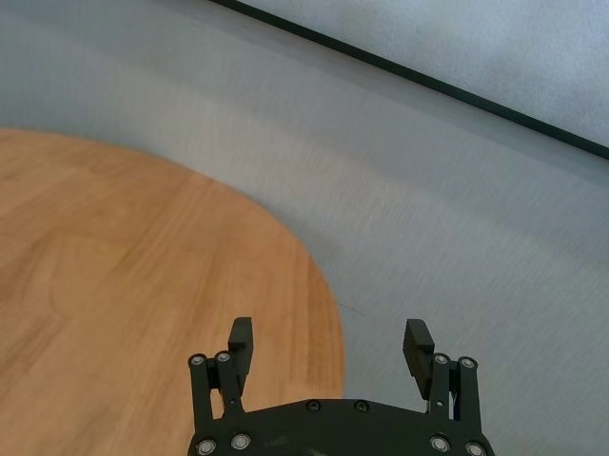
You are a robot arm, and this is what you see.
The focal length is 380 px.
In camera coordinates, the spot at pixel (593, 183) has a depth of 0.456 m.
In camera coordinates, the spot at pixel (27, 178) has a depth of 0.436 m.
Looking at the spot at pixel (324, 195) and the spot at pixel (163, 396), the one further back is the spot at pixel (324, 195).
The actual distance between the spot at pixel (66, 271) and the spot at pixel (27, 178) is close to 0.179 m.
